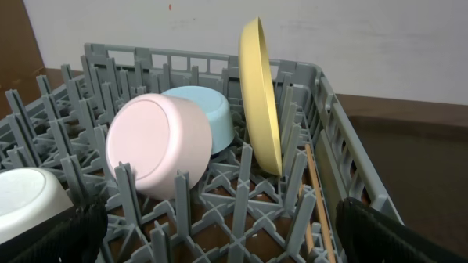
Give the along-axis distance from the fingertip plane to the pink bowl seen at (159, 138).
5.6 inches
What's the fingertip-to-target distance if the target is the dish rack seen at (243, 213)?
5.7 inches
tcp to the yellow plate seen at (257, 85) along the approach axis, how far
5.7 inches
